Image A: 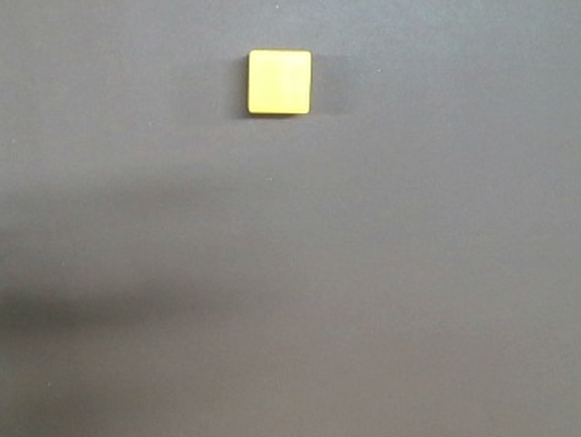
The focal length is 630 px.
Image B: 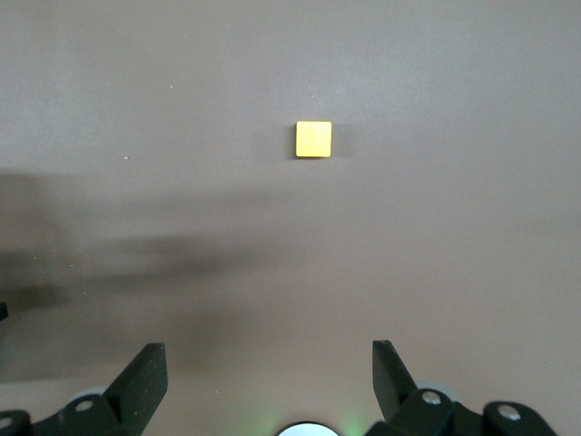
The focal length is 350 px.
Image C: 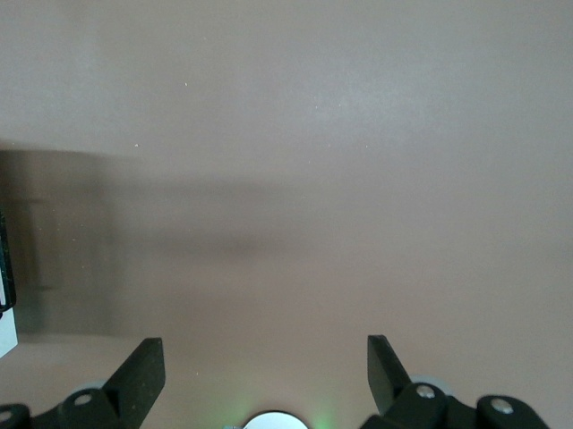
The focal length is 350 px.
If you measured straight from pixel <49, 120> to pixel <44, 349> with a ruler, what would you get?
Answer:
17.9in
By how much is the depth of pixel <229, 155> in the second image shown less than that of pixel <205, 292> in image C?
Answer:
3.5in
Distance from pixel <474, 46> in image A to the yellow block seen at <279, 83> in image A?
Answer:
7.2in
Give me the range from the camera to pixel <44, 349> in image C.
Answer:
27.2in
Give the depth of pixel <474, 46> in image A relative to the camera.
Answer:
22.3in
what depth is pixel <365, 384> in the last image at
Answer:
26.9in
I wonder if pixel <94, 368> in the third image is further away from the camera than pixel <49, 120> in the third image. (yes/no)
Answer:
yes
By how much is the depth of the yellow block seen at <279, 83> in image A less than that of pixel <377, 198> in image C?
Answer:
3.2in
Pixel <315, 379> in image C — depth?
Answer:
26.9in
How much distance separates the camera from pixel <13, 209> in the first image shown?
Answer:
22.4in
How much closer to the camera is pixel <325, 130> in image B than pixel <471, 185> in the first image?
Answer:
3.3in
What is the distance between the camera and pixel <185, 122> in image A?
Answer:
22.1in
